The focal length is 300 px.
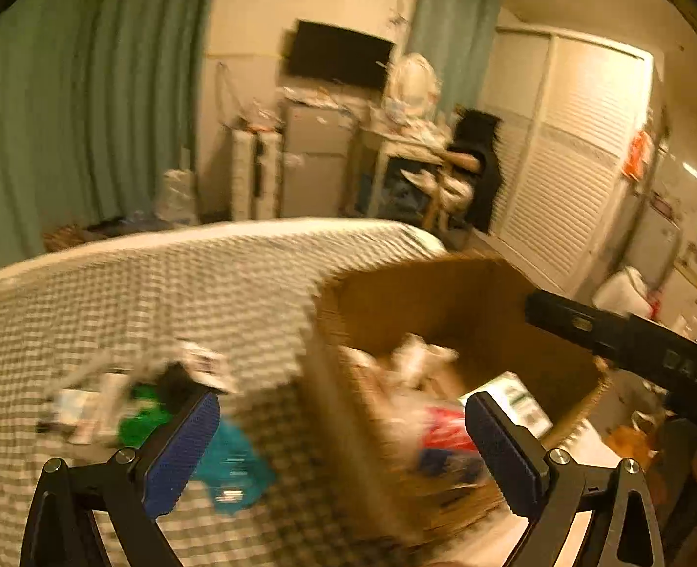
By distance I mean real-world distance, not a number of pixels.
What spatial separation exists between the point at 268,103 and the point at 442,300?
1.903 metres

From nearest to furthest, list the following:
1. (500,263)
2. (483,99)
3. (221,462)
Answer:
(221,462)
(500,263)
(483,99)

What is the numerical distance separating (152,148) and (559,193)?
2.802 meters

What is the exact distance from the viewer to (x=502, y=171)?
211.4 centimetres

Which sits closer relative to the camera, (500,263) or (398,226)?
(500,263)

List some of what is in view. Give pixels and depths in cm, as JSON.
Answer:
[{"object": "checked bedspread", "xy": [109, 305], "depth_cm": 35.6}, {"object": "teal packet", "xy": [231, 461], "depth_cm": 24.4}, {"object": "floss jar", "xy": [443, 437], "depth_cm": 17.1}, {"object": "cardboard box", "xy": [451, 295], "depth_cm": 38.3}]

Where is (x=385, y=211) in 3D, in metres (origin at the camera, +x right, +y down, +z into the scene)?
(0.241, -0.476, 1.938)

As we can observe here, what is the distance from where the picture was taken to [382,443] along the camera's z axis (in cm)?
16.1

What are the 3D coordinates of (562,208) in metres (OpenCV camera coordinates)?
(1.500, -0.555, 1.682)

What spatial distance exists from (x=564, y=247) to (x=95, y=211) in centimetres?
331.9

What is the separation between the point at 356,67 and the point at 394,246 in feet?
5.874

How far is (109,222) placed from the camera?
5.248ft

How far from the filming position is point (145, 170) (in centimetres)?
162.2

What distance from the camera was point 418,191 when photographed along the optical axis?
5.327ft

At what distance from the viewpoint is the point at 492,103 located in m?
2.035

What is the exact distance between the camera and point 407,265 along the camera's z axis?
32.0 cm

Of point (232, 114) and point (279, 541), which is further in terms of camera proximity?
point (232, 114)

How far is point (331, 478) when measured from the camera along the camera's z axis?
25.1cm
